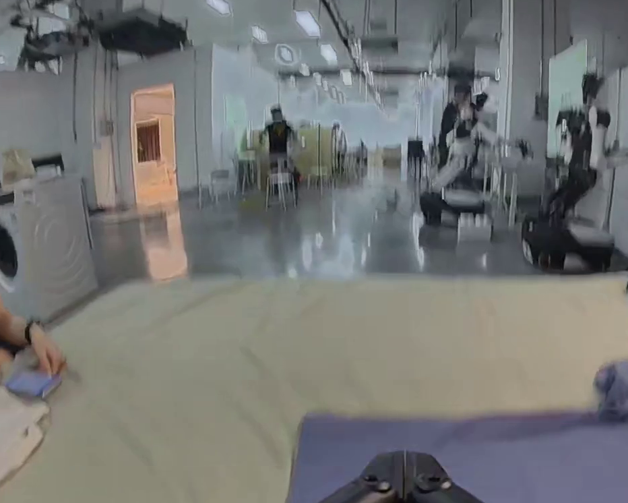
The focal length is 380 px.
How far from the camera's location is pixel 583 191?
2265 millimetres

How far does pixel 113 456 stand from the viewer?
1.446 ft

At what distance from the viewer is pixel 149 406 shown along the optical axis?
54.6 centimetres

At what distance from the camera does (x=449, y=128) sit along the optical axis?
388.1cm

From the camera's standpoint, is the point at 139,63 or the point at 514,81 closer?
the point at 514,81

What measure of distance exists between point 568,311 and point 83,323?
1207 millimetres

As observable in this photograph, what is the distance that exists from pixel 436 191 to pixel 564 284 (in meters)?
3.147

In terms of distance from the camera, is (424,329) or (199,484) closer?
(199,484)

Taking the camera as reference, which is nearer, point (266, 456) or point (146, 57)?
point (266, 456)

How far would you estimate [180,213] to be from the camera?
575.7 centimetres

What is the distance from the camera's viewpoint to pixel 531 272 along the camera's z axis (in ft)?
7.819

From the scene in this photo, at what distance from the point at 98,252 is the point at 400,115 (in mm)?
5382

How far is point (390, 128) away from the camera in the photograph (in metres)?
6.760

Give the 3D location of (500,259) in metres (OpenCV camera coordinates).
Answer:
(1.458, 0.042, 2.761)

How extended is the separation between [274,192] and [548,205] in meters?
4.080

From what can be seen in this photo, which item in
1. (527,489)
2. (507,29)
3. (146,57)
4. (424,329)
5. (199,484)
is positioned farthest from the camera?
(146,57)

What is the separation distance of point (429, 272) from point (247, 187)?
4907 mm

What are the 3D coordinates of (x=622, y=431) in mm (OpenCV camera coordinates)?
(408, 243, 356)

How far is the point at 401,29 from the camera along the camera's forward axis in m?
6.511

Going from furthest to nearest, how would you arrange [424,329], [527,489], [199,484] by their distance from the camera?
[424,329], [199,484], [527,489]

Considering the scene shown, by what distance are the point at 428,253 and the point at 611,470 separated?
281.4cm

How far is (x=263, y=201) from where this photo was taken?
5911 millimetres

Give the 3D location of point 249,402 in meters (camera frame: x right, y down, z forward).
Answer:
(-0.104, 0.221, 0.546)
